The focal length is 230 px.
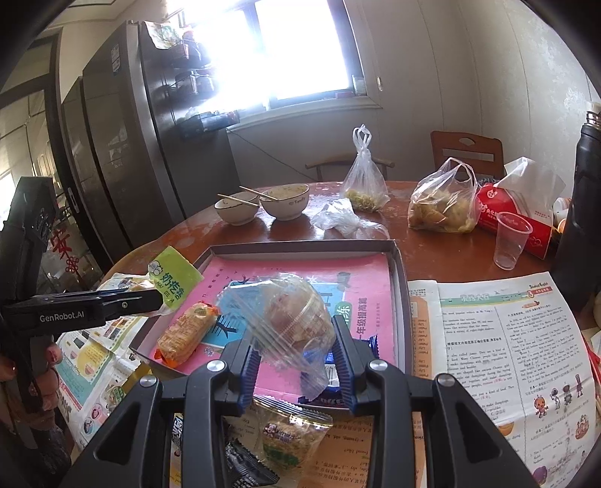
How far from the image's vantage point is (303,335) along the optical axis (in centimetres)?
9.5

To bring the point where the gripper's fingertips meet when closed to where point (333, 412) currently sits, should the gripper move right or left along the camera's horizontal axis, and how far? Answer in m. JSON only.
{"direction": "right", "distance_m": 0.026}

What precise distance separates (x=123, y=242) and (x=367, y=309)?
1431 mm

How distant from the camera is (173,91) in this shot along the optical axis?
28.11 inches

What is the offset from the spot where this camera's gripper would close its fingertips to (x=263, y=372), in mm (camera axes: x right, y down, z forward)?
(-35, 71, 77)

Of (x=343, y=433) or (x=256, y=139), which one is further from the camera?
(x=256, y=139)

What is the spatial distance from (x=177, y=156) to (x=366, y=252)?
96.1cm

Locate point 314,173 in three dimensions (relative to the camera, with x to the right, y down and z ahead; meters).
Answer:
(0.097, -0.529, 1.291)

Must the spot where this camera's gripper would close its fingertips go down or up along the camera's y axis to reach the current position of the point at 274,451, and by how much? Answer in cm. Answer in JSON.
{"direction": "down", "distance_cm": 9.7}

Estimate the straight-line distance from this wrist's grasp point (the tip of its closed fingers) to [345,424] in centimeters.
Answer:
11.2

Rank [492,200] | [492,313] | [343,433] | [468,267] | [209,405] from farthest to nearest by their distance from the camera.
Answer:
[492,200]
[468,267]
[492,313]
[343,433]
[209,405]

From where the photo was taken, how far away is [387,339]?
0.686ft

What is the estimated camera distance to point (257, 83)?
1.091 m

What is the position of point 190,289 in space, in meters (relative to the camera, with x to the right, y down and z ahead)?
(-0.097, 0.024, 0.190)

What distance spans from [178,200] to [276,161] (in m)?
0.650

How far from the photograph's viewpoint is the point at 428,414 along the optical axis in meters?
0.061

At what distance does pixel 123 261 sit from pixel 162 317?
46.8 cm

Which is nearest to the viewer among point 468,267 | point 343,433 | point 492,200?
point 343,433

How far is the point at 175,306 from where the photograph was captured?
0.186 meters

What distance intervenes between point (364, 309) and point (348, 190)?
0.327 m

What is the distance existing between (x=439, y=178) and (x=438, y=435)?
0.432 metres

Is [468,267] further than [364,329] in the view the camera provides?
Yes

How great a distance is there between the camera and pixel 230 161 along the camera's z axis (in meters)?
1.272

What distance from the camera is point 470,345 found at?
18.3 cm

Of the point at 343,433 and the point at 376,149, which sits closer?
the point at 343,433

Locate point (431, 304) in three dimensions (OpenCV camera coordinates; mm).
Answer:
(159, 50, 239)

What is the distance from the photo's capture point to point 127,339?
0.275 m
